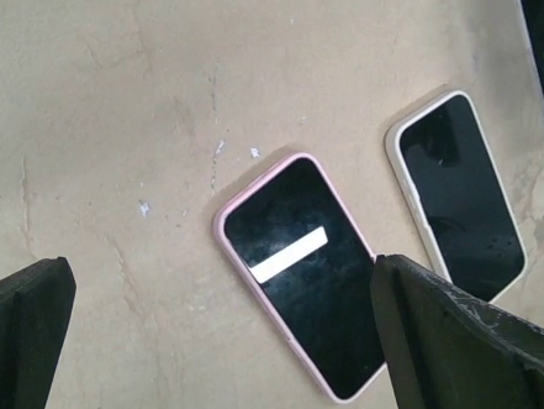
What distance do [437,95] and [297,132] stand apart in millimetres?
114

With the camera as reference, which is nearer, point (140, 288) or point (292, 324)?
point (140, 288)

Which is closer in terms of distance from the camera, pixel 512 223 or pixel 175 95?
pixel 175 95

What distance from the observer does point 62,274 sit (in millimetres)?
139

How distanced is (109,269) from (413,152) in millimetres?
201

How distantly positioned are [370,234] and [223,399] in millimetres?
136

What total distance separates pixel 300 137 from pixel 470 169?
0.430 ft

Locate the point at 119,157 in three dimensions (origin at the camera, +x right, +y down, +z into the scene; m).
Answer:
(-0.079, -0.024, 0.270)

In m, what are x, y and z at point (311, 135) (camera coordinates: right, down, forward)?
(0.024, -0.042, 0.321)

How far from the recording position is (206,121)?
0.951ft

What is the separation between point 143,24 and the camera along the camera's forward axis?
0.269 meters

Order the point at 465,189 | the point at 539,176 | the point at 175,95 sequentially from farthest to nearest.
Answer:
the point at 539,176
the point at 465,189
the point at 175,95

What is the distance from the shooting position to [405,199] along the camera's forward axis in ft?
1.180

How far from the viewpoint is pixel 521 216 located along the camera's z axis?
41.4cm

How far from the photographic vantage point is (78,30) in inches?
10.02

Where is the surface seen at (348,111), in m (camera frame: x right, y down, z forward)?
(0.048, -0.058, 0.332)

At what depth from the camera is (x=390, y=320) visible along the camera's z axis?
5.80 inches

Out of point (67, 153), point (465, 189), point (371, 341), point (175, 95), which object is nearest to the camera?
point (67, 153)

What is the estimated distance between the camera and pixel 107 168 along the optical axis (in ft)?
0.878

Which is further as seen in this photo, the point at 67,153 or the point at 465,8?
the point at 465,8

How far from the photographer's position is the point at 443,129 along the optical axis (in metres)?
0.355

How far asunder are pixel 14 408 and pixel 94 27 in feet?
0.655

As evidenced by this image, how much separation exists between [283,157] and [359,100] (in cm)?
6.6
